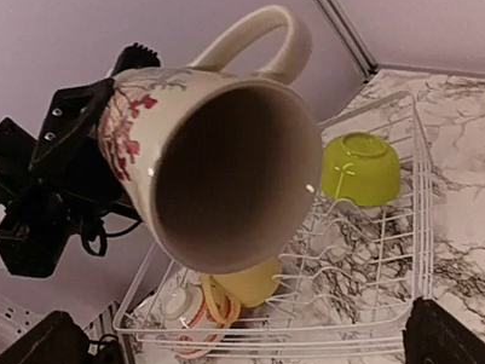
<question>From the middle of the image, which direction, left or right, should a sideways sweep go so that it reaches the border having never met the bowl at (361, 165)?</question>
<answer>left</answer>
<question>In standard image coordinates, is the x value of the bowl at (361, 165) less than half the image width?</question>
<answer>no</answer>
